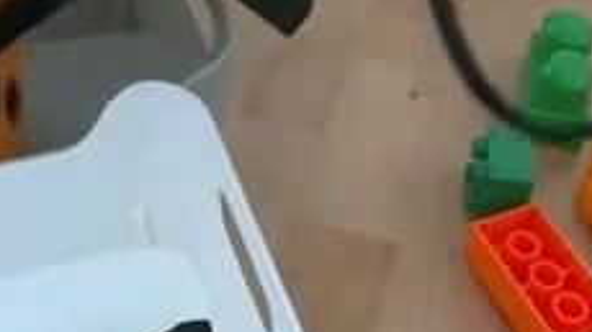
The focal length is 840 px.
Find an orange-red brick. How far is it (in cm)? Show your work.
Location: (544, 286)
Opposite edges: (500, 312), (581, 258)
Size in the image = √((581 - 500)² + (312 - 258)²) = 97 px
Physical size ≈ 3.8 cm
Distance = focal length × physical size / size in the image = 840 × 3.8 / 97 = 32.9 cm
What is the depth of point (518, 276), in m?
0.326
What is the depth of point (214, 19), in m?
0.327
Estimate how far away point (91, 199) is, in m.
0.292
